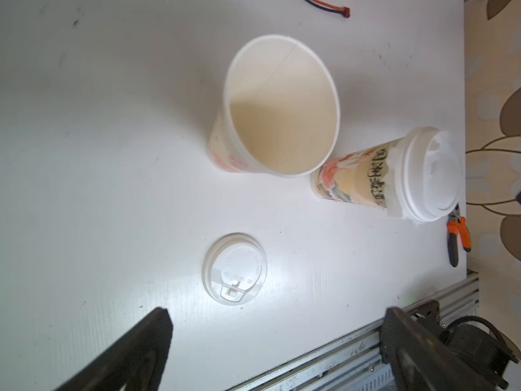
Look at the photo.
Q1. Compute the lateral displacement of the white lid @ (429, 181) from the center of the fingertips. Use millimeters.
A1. From here, 144 millimeters right.

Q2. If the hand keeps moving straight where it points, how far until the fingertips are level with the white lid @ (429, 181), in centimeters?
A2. Looks like 12.7 centimeters.

